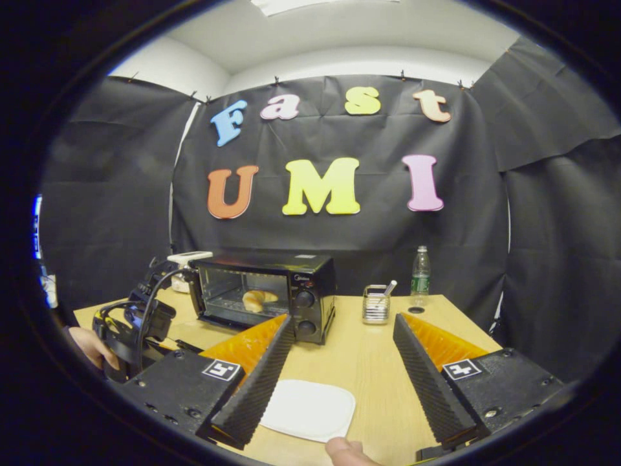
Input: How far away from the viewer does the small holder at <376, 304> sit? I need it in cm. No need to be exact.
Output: 51 cm.
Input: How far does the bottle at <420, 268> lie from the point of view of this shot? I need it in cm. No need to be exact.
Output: 57 cm, roughly.
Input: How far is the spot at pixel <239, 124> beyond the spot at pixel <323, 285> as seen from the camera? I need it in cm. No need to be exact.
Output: The spot at pixel <239, 124> is 63 cm farther back.
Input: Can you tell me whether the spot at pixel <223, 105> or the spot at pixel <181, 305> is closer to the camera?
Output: The spot at pixel <181, 305> is in front.
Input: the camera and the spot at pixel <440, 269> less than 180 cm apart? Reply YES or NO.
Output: YES
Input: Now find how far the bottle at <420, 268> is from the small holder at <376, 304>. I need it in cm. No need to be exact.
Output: Somewhere around 20 cm.
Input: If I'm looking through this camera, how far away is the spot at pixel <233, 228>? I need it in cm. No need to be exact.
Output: Maybe 101 cm.
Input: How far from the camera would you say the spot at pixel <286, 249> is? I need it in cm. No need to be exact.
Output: Its depth is about 95 cm.
